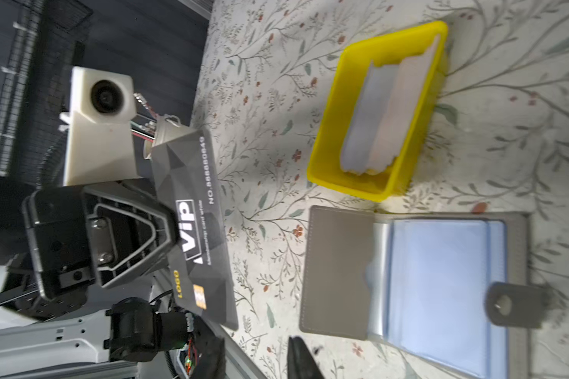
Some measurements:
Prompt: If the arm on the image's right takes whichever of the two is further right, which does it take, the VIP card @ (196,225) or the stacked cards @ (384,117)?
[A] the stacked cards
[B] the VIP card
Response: A

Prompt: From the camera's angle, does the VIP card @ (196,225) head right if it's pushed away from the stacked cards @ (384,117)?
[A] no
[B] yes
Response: A

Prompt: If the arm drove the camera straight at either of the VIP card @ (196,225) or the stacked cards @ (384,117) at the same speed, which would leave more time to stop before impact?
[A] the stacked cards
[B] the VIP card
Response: A

